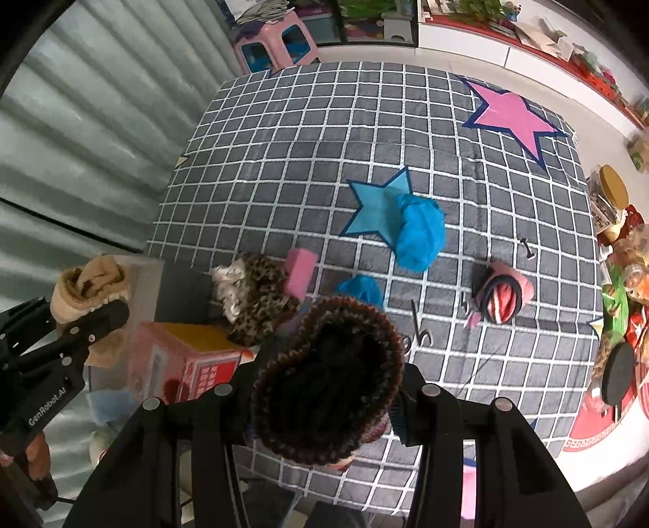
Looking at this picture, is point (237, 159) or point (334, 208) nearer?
point (334, 208)

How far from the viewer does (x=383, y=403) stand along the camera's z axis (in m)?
0.065

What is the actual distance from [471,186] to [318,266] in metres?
0.237

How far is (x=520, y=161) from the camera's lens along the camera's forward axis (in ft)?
0.893

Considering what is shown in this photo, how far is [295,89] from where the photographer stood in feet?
1.253

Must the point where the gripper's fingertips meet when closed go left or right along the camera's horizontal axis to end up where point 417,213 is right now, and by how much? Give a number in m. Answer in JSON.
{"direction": "right", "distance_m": 0.086}

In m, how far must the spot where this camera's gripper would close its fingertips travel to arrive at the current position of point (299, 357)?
0.061

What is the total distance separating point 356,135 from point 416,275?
0.229 m

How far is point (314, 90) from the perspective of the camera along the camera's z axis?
37.2cm

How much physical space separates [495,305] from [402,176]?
20.2 centimetres

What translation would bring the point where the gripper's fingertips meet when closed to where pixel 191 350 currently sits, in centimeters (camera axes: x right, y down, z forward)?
(-11.6, 2.5, 5.4)

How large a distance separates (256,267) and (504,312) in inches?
10.89

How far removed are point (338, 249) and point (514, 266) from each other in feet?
0.765

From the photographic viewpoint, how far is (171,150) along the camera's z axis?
32.14 inches

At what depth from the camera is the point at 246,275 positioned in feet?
0.901

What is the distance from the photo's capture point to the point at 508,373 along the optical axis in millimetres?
233

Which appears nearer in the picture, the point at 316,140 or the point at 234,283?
the point at 234,283

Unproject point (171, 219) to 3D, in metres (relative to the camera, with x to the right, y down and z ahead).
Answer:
(-0.282, -0.105, 0.384)

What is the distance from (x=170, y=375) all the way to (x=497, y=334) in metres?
0.342

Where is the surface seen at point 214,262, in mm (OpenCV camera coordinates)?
(-166, -22, 344)

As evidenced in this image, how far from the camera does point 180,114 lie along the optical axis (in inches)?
30.69

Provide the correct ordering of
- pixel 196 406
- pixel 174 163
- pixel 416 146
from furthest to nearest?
pixel 174 163 > pixel 416 146 > pixel 196 406

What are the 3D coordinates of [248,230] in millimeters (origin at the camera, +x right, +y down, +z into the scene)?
(-111, -66, 341)

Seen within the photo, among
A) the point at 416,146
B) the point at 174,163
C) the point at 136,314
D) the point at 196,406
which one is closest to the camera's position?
the point at 196,406

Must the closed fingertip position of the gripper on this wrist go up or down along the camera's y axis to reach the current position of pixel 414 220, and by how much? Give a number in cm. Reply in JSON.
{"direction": "up", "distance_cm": 9.1}

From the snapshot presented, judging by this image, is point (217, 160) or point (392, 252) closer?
point (392, 252)

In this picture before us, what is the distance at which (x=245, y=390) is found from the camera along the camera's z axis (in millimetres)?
77
